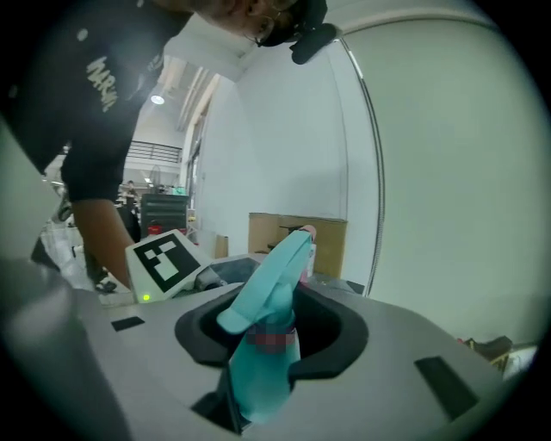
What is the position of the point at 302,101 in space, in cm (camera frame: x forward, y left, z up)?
(55.0, -15.1, 61.9)

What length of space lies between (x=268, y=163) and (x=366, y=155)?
525 mm

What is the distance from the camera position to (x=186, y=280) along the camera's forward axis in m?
0.10

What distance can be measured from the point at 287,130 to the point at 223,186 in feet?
2.70

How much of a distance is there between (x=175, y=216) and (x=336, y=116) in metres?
1.53

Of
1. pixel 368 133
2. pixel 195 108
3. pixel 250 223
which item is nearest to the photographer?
pixel 368 133

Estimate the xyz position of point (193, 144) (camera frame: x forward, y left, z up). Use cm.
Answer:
(425.0, 320.4, 287.6)

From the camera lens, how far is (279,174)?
674 mm

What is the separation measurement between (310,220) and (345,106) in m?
0.49

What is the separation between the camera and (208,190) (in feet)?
5.05

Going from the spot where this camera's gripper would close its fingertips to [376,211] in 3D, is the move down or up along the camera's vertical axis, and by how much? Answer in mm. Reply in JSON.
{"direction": "up", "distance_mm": 71}

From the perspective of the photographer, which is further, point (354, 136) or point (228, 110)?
point (228, 110)

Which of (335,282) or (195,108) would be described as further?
(195,108)

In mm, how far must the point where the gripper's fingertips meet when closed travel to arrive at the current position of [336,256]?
402

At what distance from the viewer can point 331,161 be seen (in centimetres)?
47.5

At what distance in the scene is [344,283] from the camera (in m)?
0.37

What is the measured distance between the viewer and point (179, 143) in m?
4.11

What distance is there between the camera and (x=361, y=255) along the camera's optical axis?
376mm

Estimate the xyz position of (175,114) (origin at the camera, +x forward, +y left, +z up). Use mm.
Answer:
(3561, 3913, 4029)

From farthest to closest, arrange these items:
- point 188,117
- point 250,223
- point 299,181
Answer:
point 188,117, point 250,223, point 299,181

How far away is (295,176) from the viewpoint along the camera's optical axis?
1.970 ft

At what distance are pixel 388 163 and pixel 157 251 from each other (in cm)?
76.6

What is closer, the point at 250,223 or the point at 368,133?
the point at 368,133

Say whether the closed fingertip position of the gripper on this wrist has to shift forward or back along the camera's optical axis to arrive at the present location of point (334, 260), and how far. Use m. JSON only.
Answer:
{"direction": "forward", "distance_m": 0.323}

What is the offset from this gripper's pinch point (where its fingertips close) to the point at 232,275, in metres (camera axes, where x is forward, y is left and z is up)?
(0.412, 0.172, -0.198)

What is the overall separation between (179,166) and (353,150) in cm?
579.7

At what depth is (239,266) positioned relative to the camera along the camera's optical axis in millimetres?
544
